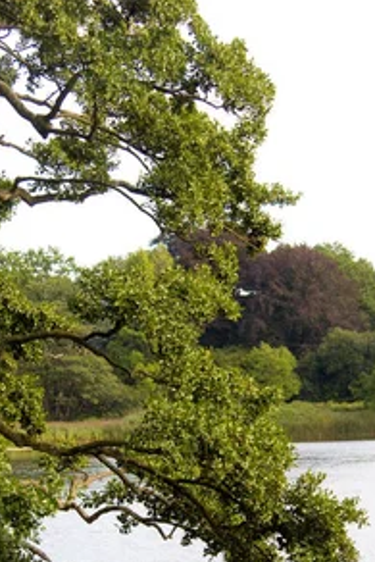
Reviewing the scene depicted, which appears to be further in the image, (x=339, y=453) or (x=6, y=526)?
(x=339, y=453)

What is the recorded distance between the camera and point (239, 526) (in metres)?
13.1

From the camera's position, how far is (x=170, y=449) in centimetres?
1275

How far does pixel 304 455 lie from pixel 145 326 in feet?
181

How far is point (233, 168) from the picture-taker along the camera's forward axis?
14.6 meters

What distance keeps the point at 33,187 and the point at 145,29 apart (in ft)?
6.84

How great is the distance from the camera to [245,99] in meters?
14.4

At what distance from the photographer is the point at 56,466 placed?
13.8 m

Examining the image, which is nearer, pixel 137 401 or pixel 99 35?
pixel 99 35

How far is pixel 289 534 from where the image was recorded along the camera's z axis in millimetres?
12958

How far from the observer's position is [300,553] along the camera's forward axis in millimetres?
12796

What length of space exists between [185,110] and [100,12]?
117 centimetres

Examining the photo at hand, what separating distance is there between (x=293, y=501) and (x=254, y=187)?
125 inches

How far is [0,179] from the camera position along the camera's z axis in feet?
52.3

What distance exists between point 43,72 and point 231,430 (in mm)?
3969

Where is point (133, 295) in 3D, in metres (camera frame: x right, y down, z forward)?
(-0.45, 0.12, 13.09)

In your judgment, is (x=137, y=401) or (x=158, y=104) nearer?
(x=158, y=104)

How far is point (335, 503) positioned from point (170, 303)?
2177 millimetres

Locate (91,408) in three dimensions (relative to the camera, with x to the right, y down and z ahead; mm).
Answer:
(-4697, 6243, 76036)

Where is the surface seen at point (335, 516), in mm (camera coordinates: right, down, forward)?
(1224, 1946, 12833)

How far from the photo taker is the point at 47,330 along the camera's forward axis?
14.4m
